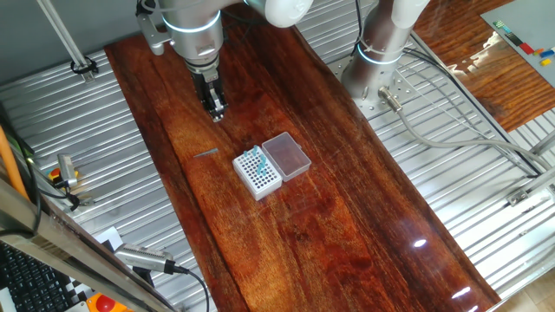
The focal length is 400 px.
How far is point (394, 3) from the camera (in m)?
0.895
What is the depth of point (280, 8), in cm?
61.7
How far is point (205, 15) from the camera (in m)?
0.665
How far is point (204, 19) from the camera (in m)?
0.670
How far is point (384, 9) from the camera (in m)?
0.942
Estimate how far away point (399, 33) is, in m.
0.984
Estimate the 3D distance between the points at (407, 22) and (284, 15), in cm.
45.4
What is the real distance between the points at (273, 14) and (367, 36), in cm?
48.5
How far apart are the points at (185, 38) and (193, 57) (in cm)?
4.4
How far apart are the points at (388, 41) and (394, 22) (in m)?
0.061
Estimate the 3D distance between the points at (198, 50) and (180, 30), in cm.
4.6
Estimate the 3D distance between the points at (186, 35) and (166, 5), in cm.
6.8
